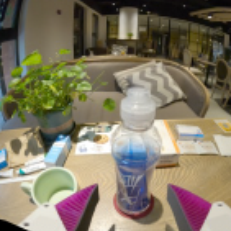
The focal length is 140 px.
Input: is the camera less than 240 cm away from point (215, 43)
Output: no
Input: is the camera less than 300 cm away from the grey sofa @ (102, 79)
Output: yes
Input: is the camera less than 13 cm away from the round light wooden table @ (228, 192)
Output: no
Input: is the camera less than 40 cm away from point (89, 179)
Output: yes
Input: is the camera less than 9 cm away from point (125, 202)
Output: no
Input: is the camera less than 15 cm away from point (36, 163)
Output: no
